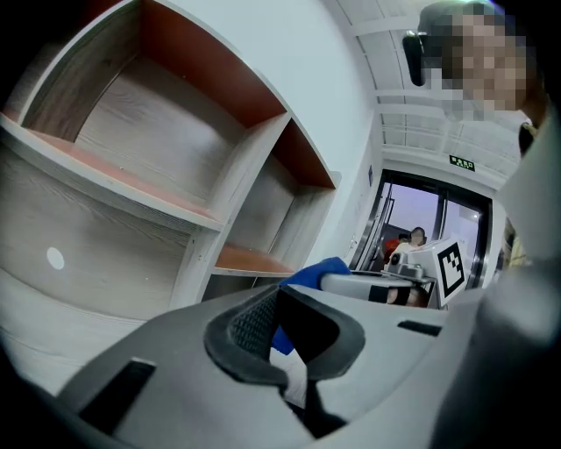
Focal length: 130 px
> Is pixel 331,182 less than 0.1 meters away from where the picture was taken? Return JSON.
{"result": false}
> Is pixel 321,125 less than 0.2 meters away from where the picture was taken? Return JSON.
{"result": false}
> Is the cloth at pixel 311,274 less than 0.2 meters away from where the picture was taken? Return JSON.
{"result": true}
